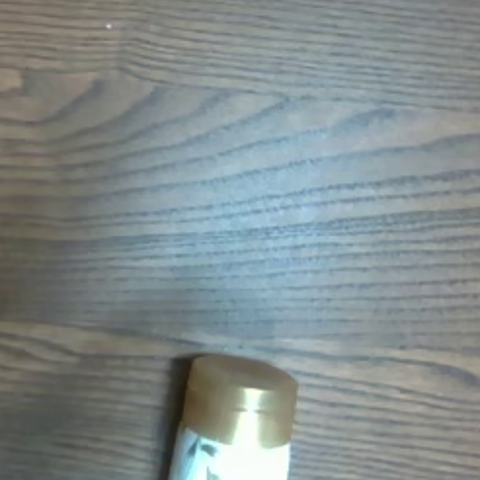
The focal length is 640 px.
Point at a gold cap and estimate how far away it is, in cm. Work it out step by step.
Pixel: (239, 393)
Edges: (186, 392), (293, 411)
Size in the image = √((293 − 186)² + (411 − 392)²) = 109 px
True size ≈ 4.6 cm
Depth = focal length × true size / size in the image = 640 × 4.6 / 109 = 27.0 cm
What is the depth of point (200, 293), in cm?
30.8
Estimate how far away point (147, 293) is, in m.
0.31
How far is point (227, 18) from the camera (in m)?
0.32
